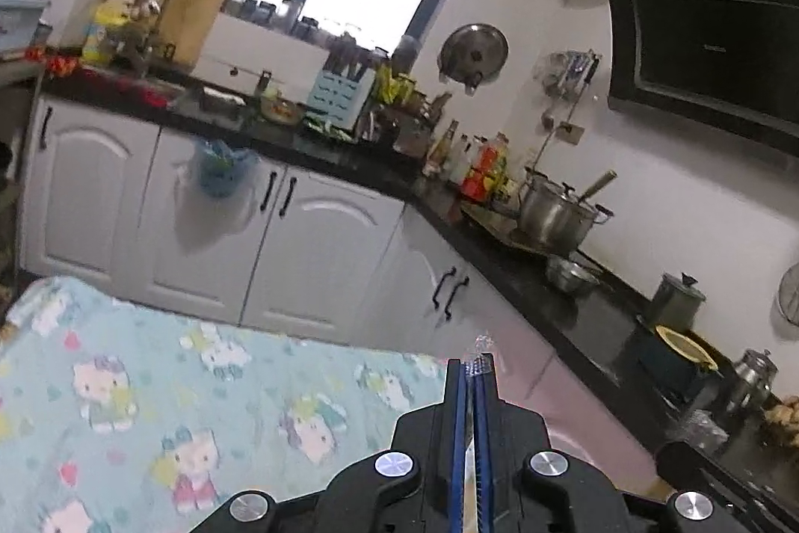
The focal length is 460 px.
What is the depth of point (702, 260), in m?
1.188
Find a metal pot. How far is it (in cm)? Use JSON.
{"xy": [551, 220], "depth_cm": 127.8}
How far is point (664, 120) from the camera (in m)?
1.392
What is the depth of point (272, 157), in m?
1.232
